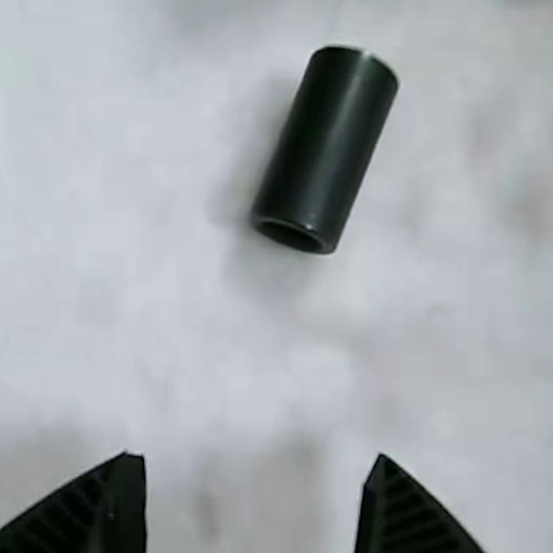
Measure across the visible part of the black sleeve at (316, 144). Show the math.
Physical size ≈ 1.7 cm
Opposite edges: (282, 131), (367, 165)
Size in the image = √((367 - 282)² + (165 - 131)²) = 92 px
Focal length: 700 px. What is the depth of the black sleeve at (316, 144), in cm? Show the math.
Distance = focal length × physical size / size in the image = 700 × 1.7 / 92 = 12.9 cm
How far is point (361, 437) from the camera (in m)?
0.139
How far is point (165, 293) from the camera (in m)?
0.149
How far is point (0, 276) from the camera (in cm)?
15.5
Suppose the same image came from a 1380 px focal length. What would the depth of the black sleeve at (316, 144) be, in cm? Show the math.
Distance = focal length × physical size / size in the image = 1380 × 1.7 / 92 = 25.5 cm
